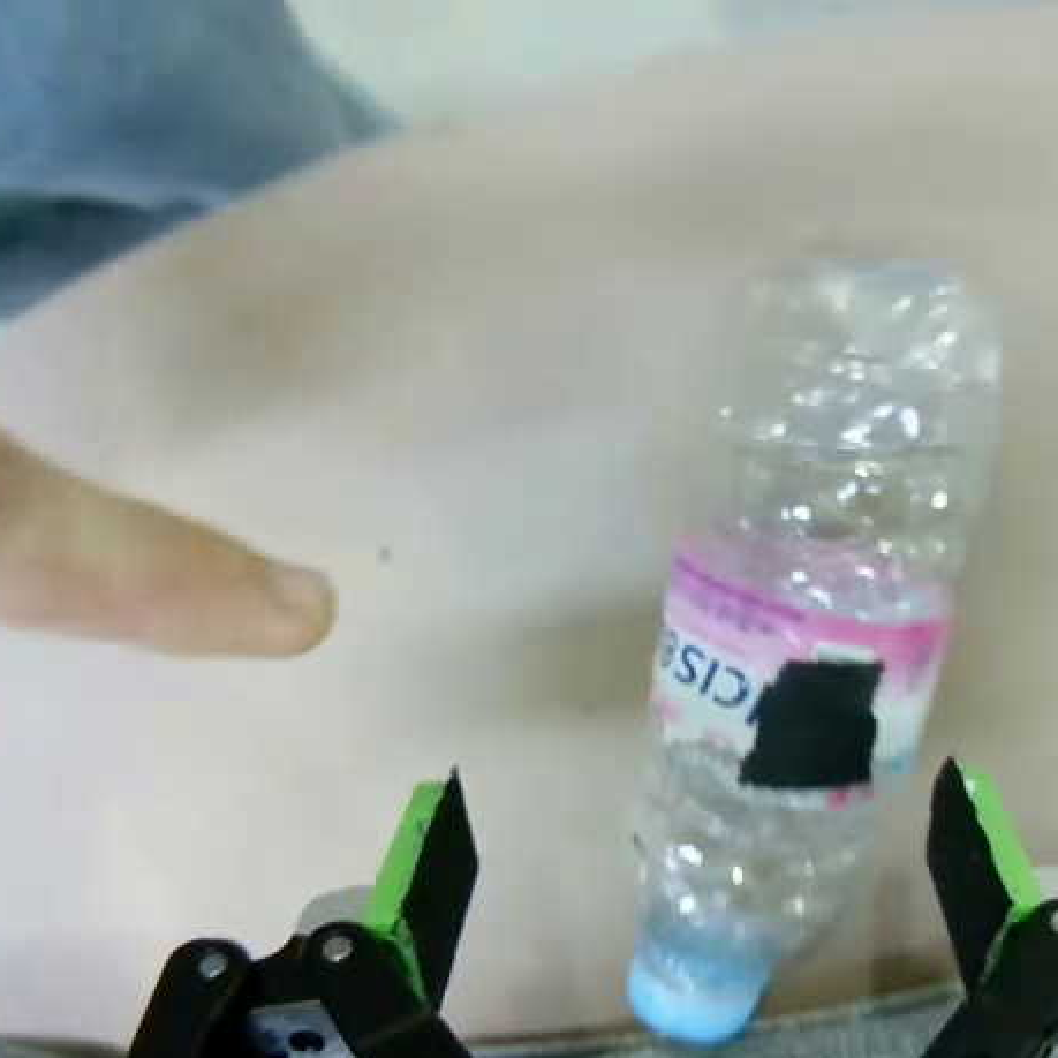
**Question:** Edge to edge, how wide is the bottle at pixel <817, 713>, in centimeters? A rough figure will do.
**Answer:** 5 cm

